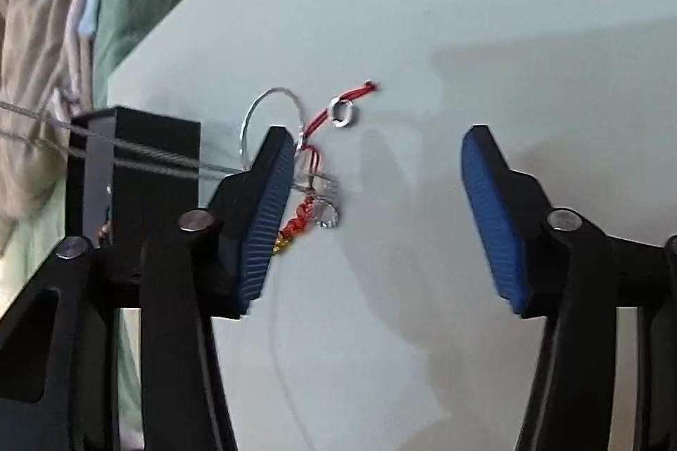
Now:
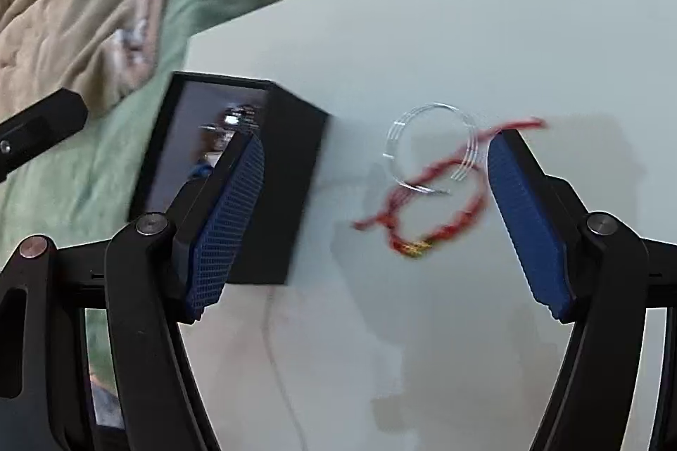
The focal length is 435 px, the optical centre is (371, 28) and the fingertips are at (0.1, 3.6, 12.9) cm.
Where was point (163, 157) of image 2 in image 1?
[84, 200]
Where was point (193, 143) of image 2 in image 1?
[101, 180]
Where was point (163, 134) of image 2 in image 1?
[76, 177]
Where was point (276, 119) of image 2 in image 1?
[127, 143]
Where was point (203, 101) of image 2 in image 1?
[95, 139]
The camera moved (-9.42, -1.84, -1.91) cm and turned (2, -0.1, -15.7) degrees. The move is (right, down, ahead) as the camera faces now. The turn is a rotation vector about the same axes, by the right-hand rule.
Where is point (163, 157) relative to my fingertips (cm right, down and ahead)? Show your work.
Match in image 1: (84, 200)
Lens distortion: too large to triangulate
Depth by eye ≈ 27.0 cm
Right of the camera ≈ -14.6 cm
Down from the camera ≈ 9.1 cm
From the fingertips = (right, down, depth) - fingertips = (-14.6, 9.1, 27.0) - (0.1, 3.6, 12.9) = (-14.7, 5.5, 14.1) cm
Would the fingertips close on that exact spot? no
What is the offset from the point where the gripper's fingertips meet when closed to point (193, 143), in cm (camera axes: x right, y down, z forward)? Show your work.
Match in image 1: (101, 180)
Lens distortion: too large to triangulate
Depth by eye ≈ 29.1 cm
Right of the camera ≈ -13.1 cm
Down from the camera ≈ 8.5 cm
From the fingertips = (right, down, depth) - fingertips = (-13.1, 8.5, 29.1) - (0.1, 3.6, 12.9) = (-13.2, 4.9, 16.2) cm
Would the fingertips close on that exact spot? no
